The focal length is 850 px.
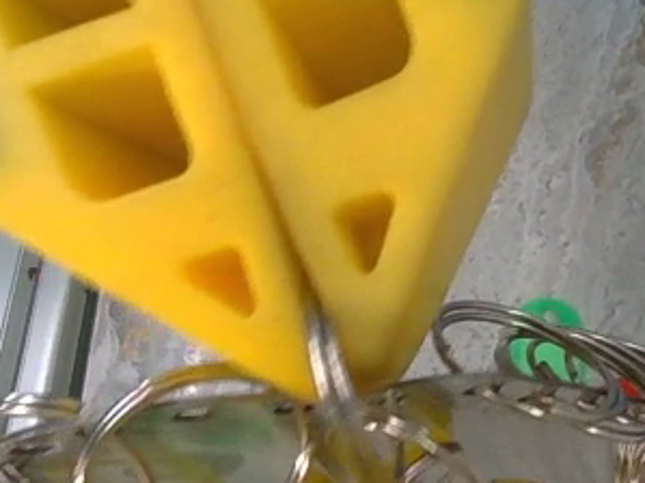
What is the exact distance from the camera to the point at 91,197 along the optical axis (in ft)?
0.23

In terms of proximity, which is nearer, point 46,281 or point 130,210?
point 130,210

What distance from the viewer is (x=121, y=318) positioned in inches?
11.17

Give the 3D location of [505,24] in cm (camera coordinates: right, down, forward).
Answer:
(1.4, -1.7, 6.2)

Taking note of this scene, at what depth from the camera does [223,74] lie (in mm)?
65

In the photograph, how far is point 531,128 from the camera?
11.34 inches

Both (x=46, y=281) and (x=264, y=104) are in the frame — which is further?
(x=46, y=281)

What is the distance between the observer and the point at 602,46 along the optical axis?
29.8 cm

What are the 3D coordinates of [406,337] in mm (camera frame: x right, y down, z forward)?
(7, 8, 74)

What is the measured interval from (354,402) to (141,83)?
0.03 metres

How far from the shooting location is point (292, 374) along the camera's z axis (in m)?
0.07

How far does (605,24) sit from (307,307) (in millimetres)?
272

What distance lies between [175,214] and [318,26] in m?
0.02

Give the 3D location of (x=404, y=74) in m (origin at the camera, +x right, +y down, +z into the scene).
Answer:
(0.006, -0.013, 0.063)

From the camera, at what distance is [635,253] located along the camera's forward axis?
10.23 inches

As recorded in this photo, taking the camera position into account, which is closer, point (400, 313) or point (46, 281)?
point (400, 313)

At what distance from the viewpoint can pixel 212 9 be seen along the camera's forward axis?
0.06 m

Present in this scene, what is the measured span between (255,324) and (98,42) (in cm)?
2.5

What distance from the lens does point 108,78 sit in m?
0.07
